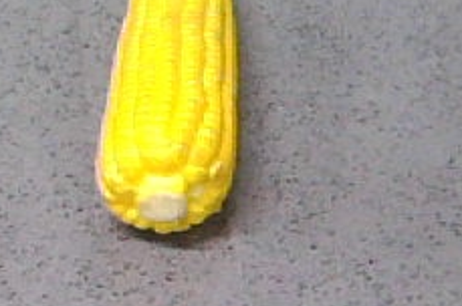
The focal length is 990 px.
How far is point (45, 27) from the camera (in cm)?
46.1
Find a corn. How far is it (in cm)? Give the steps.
Pixel: (166, 154)
Edge pixels: (113, 68), (237, 86)
Span in the image = √((237 − 113)² + (86 − 68)²) = 125 px
True span ≈ 4.7 cm
Depth = focal length × true span / span in the image = 990 × 4.7 / 125 = 37.2 cm
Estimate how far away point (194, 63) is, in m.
0.37
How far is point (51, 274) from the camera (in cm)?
36.1
